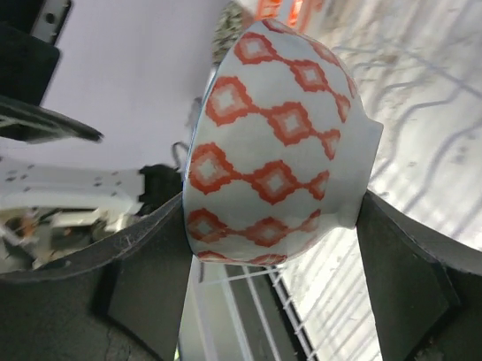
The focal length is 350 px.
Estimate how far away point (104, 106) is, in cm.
79.8
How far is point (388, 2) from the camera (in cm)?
33.3
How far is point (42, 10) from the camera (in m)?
0.207
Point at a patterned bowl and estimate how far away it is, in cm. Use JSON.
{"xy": [286, 140], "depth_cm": 11.7}
